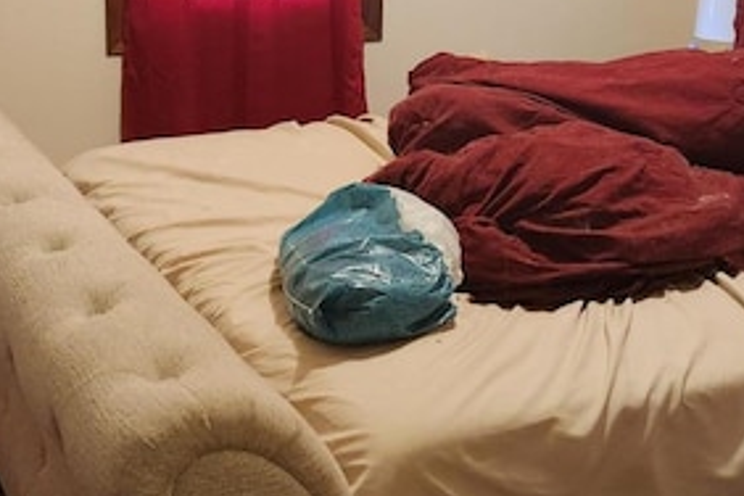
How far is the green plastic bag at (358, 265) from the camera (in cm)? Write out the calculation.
Edge pixels: (275, 265), (461, 265)
True size ≈ 23.5 cm
Size in pixels = 461 - 275 = 186 px
Focal length ≈ 1420 px
Depth = focal length · true size / size in pixels = 1420 · 23.5 / 186 = 179.4 cm
